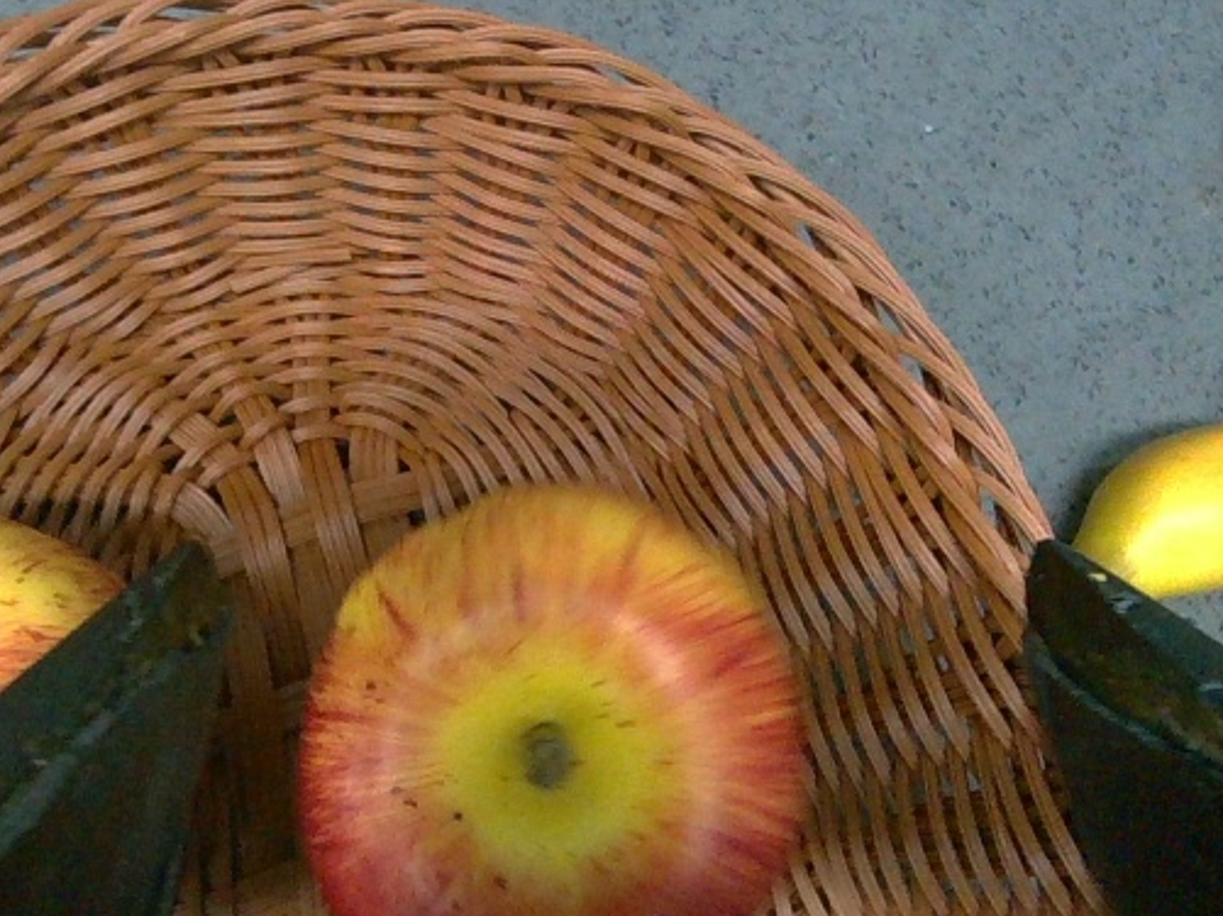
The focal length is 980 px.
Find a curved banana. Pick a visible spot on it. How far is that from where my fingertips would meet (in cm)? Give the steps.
Where the fingertips would meet: pixel (602, 557), depth ≈ 10.2 cm
Curved banana: pixel (1197, 509), depth ≈ 21.4 cm
Ahead = object depth − fingertip depth = 21.4 − 10.2 = 11.2 cm
Right of the fingertips ≈ 14.2 cm
Down from the fingertips ≈ 1.3 cm
Straight-line distance = √(ahead² + right² + down²) = √(11.2² + 14.2² + 1.3²) = 18.1 cm
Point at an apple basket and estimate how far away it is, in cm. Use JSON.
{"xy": [264, 269], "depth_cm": 21.5}
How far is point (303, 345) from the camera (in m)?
0.214
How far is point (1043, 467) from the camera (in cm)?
24.3
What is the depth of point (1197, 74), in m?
0.310
